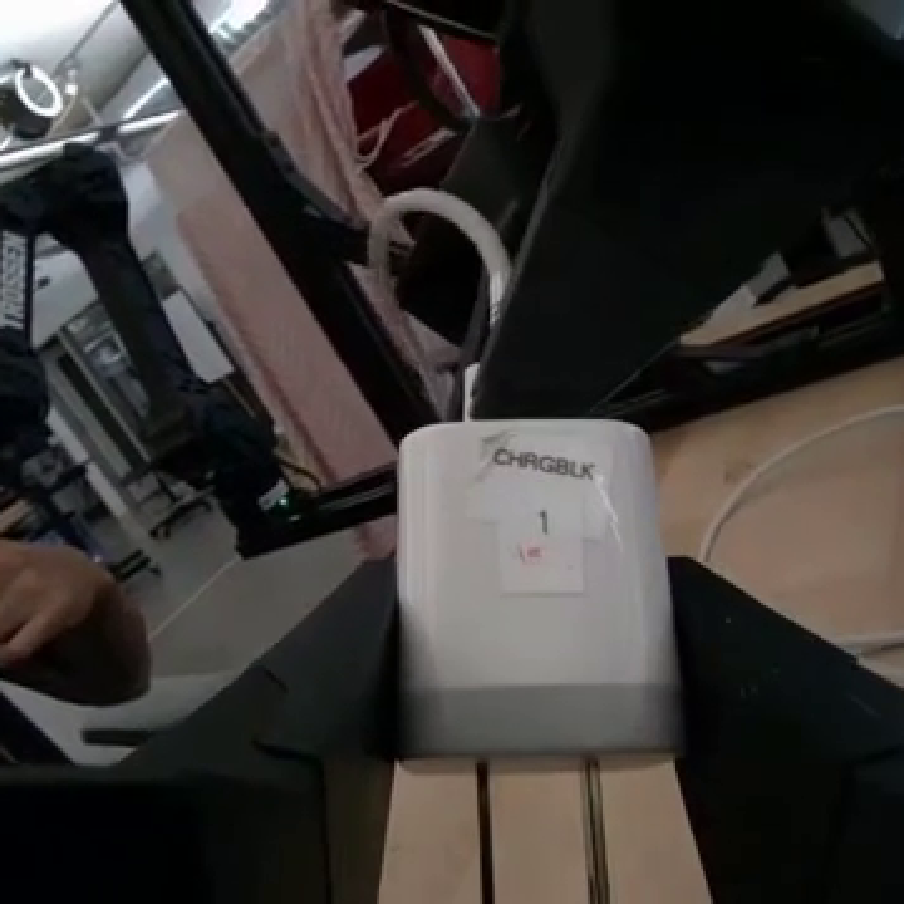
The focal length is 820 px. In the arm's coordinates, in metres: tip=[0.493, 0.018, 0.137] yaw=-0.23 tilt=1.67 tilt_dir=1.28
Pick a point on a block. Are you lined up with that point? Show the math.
Block: at (531, 591)
Spot straight below the gripper: below the picture
Error right in the picture ≈ 0.002 m
Error up in the picture ≈ -0.018 m, after correcting for the viewing angle (in raw pixels, the point is above the landing spot)
Picture right, in the arm's axes = (cos(yaw), sin(yaw)) = (cos(-0.23), sin(-0.23)) = (0.974, -0.228)
Picture up, in the arm's axes = (-sin(yaw), cos(yaw)) = (0.228, 0.974)
Move = error right × picture right + error up × picture up = 0.002 × (0.974, -0.228) + (-0.018) × (0.228, 0.974) = (-0.002, -0.018) m
Goal = tip + move = (0.493, 0.018) + (-0.002, -0.018) = (0.491, 0.000) m
Length of the move = √((-0.002)² + (-0.018)²) = 0.018 m
Lined up (within 0.02 m)? 0.018 < 0.02, so yes
